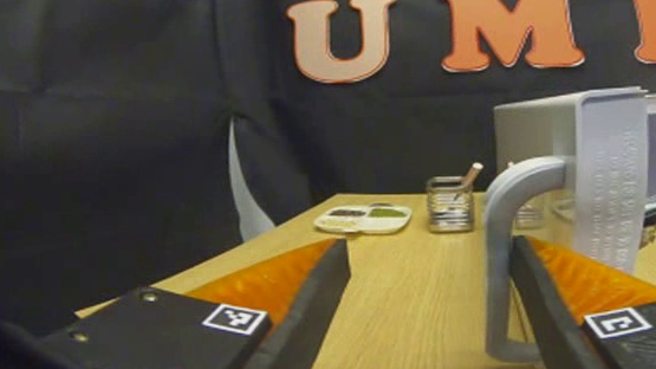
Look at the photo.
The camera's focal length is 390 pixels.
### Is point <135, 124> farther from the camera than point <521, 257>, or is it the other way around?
point <135, 124>

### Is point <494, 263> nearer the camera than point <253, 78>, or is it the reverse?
point <494, 263>

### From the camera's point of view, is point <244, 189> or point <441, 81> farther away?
point <244, 189>

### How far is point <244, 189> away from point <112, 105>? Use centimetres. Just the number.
60

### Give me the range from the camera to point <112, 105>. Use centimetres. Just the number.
81

